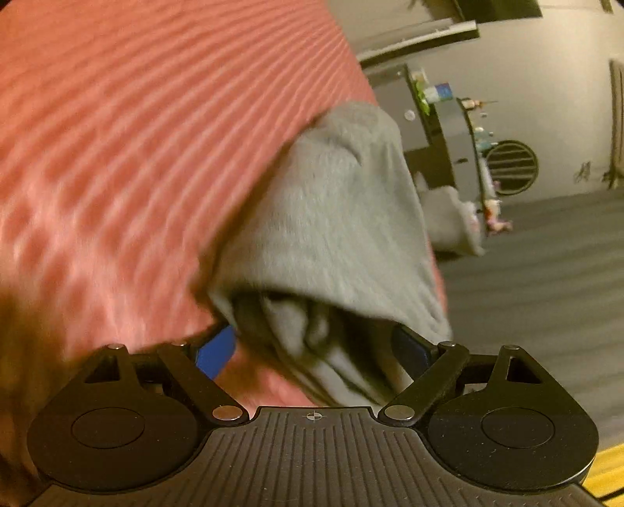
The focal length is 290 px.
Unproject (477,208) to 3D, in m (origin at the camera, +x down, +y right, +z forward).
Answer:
(-0.346, 1.066, 1.707)

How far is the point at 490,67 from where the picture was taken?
1342 mm

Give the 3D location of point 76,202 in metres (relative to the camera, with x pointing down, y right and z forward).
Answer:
(-0.025, -0.099, 0.091)

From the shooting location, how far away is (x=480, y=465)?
1.60 inches

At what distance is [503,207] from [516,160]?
43.0 cm

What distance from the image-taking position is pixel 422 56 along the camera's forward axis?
4.710 feet

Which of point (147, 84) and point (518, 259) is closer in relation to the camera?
point (147, 84)

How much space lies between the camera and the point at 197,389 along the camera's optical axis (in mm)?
70

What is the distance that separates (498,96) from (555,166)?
30.39 inches

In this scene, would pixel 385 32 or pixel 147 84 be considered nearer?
pixel 147 84

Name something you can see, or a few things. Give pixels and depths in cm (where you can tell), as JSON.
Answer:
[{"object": "grey pants", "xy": [335, 218]}, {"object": "red ribbed bedspread", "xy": [136, 136], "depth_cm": 11.8}]

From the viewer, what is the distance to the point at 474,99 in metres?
1.539

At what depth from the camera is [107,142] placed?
104mm

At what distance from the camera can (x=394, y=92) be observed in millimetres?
1326

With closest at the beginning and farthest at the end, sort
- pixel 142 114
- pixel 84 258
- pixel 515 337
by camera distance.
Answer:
pixel 84 258 → pixel 142 114 → pixel 515 337

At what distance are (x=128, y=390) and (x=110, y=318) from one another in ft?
0.174

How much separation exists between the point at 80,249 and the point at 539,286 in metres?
2.038

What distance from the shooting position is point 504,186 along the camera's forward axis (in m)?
1.927
